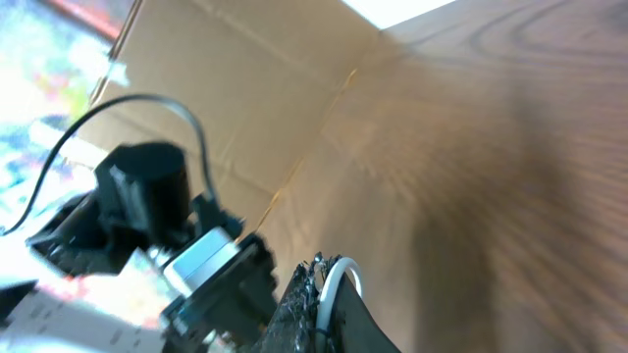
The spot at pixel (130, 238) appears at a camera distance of 29.8 cm.
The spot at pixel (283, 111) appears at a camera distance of 96.2 cm.
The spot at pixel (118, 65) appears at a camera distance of 86.9 cm.
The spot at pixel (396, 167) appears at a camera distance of 47.1 cm.
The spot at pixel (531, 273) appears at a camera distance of 23.0 cm.
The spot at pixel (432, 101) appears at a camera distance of 47.5 cm.
